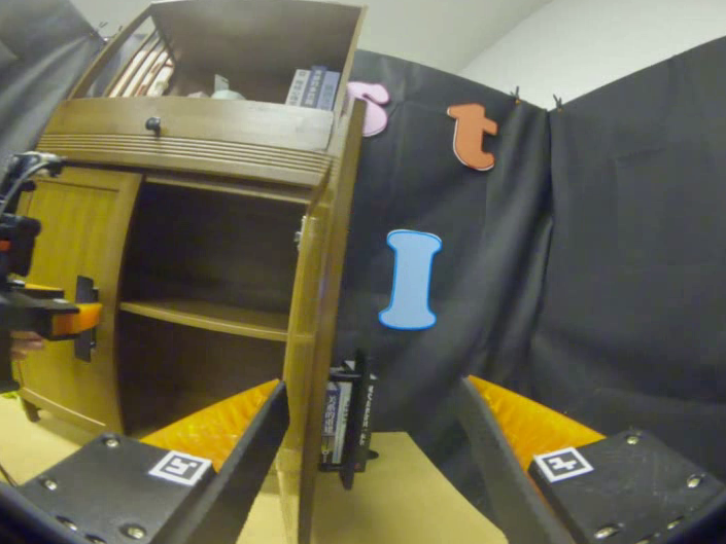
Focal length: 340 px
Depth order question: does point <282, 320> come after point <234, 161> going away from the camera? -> yes
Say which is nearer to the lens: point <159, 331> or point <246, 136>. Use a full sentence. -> Between point <159, 331> and point <246, 136>, the lens is nearest to point <246, 136>.
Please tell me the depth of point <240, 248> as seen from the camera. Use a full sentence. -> In this image, the depth of point <240, 248> is roughly 748mm.
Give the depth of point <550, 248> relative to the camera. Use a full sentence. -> The camera depth at point <550, 248> is 1176mm.
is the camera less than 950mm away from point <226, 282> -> yes
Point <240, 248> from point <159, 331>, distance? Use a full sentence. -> From point <240, 248> to point <159, 331> it is 327mm.
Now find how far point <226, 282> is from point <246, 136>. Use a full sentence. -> Measured point to point, point <246, 136> and point <226, 282> are 417mm apart.
